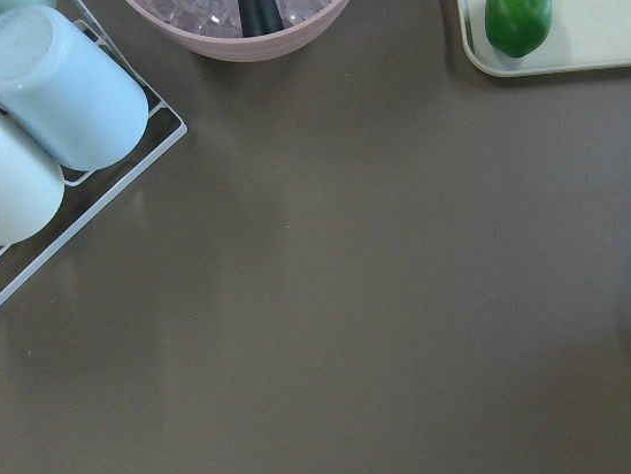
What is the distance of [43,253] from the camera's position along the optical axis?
0.422 meters

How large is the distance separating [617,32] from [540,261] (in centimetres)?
20.9

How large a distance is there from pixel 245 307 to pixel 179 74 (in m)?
0.203

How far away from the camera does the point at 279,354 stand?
41.5 cm

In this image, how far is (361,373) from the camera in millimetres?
414

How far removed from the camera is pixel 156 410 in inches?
16.11

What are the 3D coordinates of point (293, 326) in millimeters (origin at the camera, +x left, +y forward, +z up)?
(17, 418, -70)

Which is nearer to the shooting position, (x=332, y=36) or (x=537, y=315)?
(x=537, y=315)

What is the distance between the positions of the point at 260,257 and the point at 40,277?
17.5 centimetres

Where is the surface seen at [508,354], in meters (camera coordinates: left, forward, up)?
(-0.149, 0.416, -0.091)

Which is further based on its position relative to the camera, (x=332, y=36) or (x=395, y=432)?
(x=332, y=36)

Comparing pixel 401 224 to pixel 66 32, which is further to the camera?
pixel 401 224

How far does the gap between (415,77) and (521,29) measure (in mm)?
87

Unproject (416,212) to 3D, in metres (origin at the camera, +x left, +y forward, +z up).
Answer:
(-0.081, 0.431, 0.020)

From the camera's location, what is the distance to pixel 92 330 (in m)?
0.417

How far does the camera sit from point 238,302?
0.421 meters

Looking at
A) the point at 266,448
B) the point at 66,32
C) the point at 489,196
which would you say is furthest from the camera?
the point at 489,196

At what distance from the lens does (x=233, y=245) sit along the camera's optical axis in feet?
1.400

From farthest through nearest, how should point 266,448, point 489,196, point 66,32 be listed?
point 489,196 → point 266,448 → point 66,32

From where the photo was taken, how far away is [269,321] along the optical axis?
0.419 m

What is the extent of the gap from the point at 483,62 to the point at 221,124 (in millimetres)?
224

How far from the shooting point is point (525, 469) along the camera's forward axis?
0.405m

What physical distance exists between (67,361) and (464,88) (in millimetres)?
388
